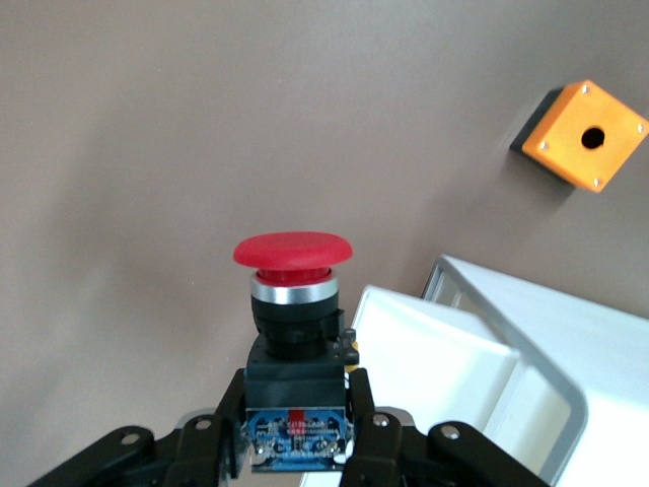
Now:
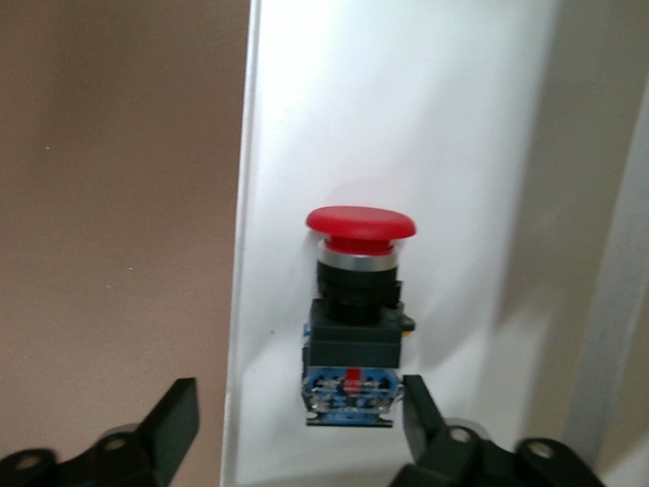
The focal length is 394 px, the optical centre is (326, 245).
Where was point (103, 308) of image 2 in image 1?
[203, 376]
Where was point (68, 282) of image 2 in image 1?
[184, 357]
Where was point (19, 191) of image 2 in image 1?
[168, 301]
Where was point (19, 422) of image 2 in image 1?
hidden
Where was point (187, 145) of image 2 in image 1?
hidden
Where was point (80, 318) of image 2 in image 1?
[187, 379]
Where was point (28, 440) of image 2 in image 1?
hidden
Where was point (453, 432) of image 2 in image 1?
on the gripper
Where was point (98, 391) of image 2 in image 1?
hidden
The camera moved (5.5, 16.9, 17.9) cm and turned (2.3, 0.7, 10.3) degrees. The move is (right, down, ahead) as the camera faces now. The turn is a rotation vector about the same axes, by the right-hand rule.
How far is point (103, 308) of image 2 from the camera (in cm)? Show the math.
In image 1: (203, 376)
Lens distortion: small
With the camera's turn undone = (203, 376) rotated by (-2.3, -0.7, -10.3) degrees = (223, 415)
Disparity in x = 223 - 103 = 120 px
Pixels from centre = 223 - 326 = -103 px
Depth = (focal length * move right - pixels from centre * move ahead) / disparity = (394 * 5.5 - (-103) * 17.9) / 120 = (2167 - (-1843.7)) / 120 = 4010.7 / 120 = 33.4 cm
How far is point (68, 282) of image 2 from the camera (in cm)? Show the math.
In image 1: (184, 357)
Lens distortion: small
With the camera's turn undone = (184, 357) rotated by (-2.3, -0.7, -10.3) degrees = (201, 399)
Disparity in x = 201 - 68 = 133 px
Pixels from centre = 201 - 326 = -125 px
Depth = (focal length * move right - pixels from centre * move ahead) / disparity = (394 * 5.5 - (-125) * 17.9) / 133 = (2167 - (-2237.5)) / 133 = 4404.5 / 133 = 33.1 cm
